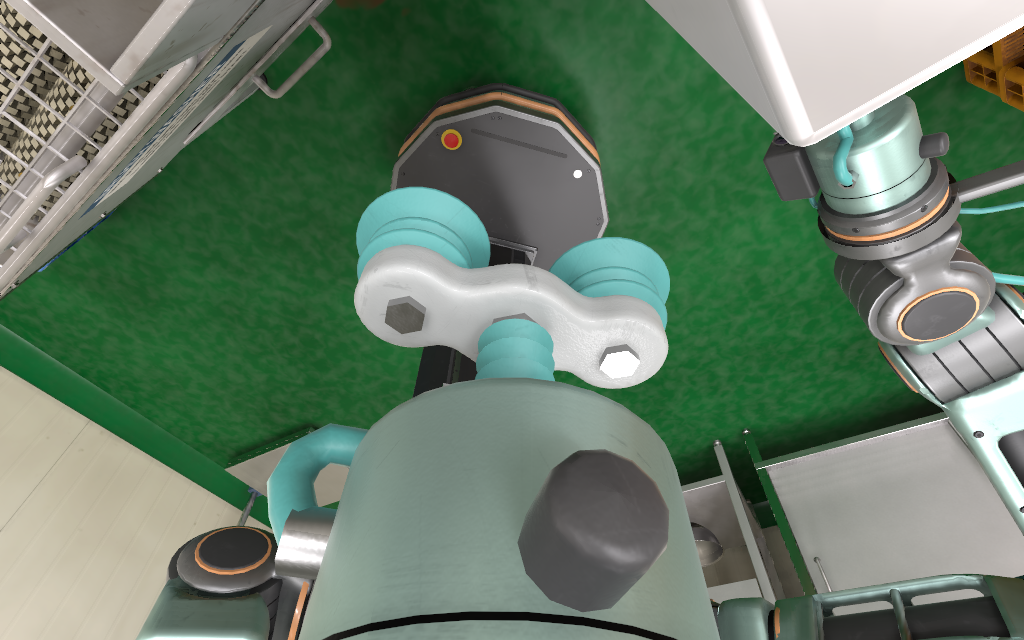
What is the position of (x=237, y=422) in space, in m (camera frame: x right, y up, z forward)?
(-1.201, -0.448, 2.287)

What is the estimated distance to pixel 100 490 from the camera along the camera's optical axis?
6.733 ft

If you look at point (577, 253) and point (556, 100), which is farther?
point (556, 100)

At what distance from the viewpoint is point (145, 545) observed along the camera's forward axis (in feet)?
6.95

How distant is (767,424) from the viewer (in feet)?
7.29

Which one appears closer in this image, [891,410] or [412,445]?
[412,445]

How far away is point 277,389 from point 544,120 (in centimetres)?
159.7

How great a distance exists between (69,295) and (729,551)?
2981mm

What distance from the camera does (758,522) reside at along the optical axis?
2492 millimetres

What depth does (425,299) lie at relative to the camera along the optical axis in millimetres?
108

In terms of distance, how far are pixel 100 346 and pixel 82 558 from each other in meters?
0.78

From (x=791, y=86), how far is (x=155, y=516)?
107.69 inches

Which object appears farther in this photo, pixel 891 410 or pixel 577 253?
pixel 891 410

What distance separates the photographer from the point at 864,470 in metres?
1.92

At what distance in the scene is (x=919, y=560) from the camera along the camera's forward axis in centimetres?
166.0

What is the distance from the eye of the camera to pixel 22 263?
610mm

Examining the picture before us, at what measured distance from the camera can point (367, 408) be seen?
2209mm

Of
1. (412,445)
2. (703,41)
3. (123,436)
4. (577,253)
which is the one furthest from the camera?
(123,436)

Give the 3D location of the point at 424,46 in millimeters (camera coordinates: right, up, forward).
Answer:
(-219, 685, 1309)

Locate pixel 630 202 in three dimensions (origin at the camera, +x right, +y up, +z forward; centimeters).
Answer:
(35.6, 35.3, 157.2)

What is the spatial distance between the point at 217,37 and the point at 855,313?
6.617 feet

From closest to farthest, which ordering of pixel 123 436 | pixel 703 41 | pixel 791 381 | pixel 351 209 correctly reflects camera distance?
pixel 703 41 → pixel 351 209 → pixel 791 381 → pixel 123 436

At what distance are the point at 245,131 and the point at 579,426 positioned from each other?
1.67m
